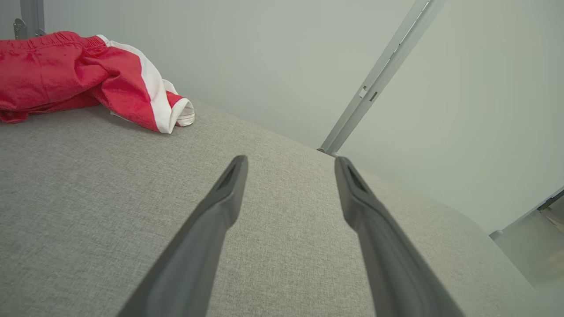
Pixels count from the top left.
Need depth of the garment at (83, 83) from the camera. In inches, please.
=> about 8.9in
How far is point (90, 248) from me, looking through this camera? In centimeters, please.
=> about 16.3cm
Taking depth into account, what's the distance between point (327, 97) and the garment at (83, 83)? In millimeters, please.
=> about 608mm
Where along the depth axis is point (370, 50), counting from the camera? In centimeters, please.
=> about 62.7cm
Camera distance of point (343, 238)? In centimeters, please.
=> about 28.5cm
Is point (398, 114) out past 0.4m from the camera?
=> yes
